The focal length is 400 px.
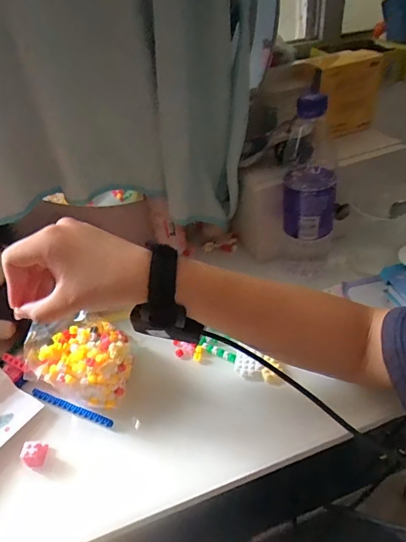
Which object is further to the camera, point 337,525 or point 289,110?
point 289,110

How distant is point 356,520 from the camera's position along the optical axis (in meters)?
0.43

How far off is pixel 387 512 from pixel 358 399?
142mm

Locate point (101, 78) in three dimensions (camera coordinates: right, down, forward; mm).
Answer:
(-112, -212, 440)

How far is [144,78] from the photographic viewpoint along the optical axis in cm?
44.5

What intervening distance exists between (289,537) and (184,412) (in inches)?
7.62

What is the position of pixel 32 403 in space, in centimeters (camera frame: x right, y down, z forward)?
(-17.6, 13.7, 41.1)

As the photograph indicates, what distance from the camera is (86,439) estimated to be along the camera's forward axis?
0.39m

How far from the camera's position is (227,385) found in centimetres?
41.8

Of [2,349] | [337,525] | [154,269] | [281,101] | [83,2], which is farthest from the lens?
[281,101]

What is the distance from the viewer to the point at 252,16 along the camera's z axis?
17.26 inches

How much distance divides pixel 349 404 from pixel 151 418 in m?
0.20

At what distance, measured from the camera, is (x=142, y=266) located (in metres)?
0.31

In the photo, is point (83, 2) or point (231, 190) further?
point (231, 190)

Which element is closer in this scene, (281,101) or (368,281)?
(368,281)

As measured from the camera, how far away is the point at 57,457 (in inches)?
14.82

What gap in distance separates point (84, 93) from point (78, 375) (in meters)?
0.31

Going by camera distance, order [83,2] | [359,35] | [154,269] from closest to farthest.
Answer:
[154,269] → [83,2] → [359,35]

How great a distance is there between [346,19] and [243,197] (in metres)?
0.47

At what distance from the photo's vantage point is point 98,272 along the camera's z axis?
0.30m

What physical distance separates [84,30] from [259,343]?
0.35 metres

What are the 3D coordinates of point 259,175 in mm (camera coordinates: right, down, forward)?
(74, -126, 524)

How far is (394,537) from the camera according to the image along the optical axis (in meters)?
0.41
